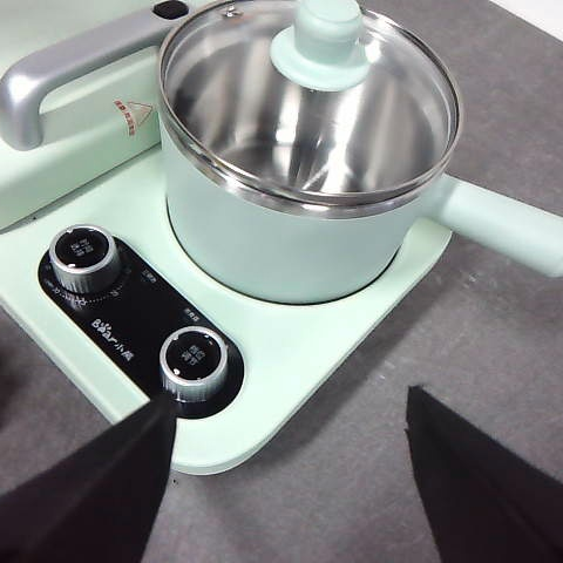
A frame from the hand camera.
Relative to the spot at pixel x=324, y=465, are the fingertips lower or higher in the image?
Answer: The fingertips are higher in the image.
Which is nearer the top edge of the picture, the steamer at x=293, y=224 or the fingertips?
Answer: The steamer at x=293, y=224 is nearer the top of the picture than the fingertips.
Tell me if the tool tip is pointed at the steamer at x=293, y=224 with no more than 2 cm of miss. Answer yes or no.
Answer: Yes.
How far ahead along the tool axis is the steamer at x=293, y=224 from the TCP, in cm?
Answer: 13.2 cm in the pointing direction.
